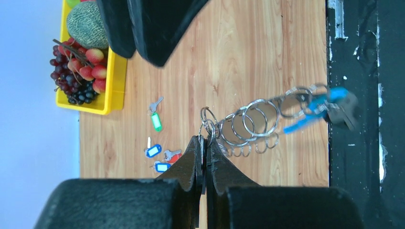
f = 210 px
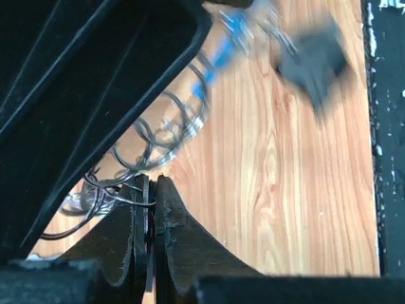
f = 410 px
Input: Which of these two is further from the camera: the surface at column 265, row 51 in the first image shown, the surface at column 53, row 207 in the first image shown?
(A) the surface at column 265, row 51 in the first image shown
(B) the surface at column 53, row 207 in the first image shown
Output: (A) the surface at column 265, row 51 in the first image shown
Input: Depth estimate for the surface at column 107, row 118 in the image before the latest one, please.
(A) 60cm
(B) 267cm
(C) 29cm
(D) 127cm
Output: (A) 60cm
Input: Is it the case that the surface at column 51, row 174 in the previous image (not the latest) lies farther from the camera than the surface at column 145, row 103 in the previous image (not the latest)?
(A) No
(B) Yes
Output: (B) Yes
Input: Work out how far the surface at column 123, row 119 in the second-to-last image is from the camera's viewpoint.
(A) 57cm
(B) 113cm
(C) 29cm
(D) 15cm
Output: (A) 57cm
